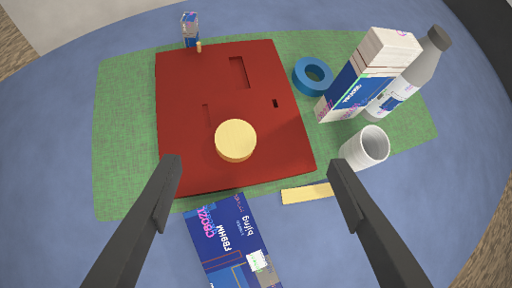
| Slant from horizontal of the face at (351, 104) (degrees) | 90 deg |
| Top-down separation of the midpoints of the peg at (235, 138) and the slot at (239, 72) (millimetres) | 103 millimetres |
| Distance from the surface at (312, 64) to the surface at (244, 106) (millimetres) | 128 millimetres |
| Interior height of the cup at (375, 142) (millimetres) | 53 millimetres |
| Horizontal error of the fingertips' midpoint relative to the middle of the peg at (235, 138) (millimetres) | 60 millimetres |
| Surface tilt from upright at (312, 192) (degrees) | 90 deg |
